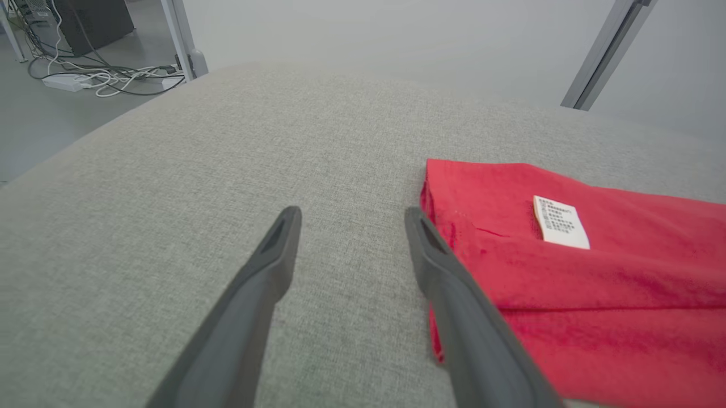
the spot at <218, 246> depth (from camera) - 6 inches
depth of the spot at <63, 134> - 37 inches
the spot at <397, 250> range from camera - 6 inches
